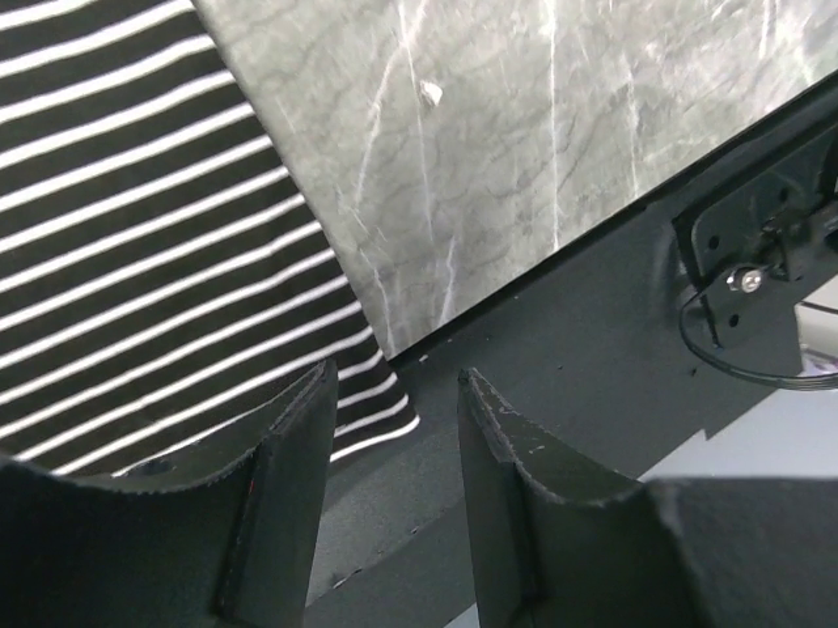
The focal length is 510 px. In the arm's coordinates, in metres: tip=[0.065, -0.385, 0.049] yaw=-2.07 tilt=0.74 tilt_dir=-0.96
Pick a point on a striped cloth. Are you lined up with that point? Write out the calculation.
Striped cloth: pixel (173, 281)
Going straight down, the gripper lands at: (363, 344)
Gap right in the image ≈ -0.060 m
Gap up in the image ≈ 0.026 m
Image right, in the arm's axes = (cos(yaw), sin(yaw)) = (cos(-2.07), sin(-2.07)) = (-0.479, -0.878)
Image up, in the arm's axes = (-sin(yaw), cos(yaw)) = (0.878, -0.479)
Move = gap right × image right + gap up × image up = -0.060 × (-0.479, -0.878) + 0.026 × (0.878, -0.479) = (0.052, 0.040) m
Goal = tip + move = (0.065, -0.385) + (0.052, 0.040) = (0.117, -0.345) m
Length of the move = √(0.052² + 0.040²) = 0.066 m
Lined up (within 0.02 m)? 0.066 ≥ 0.02, so no
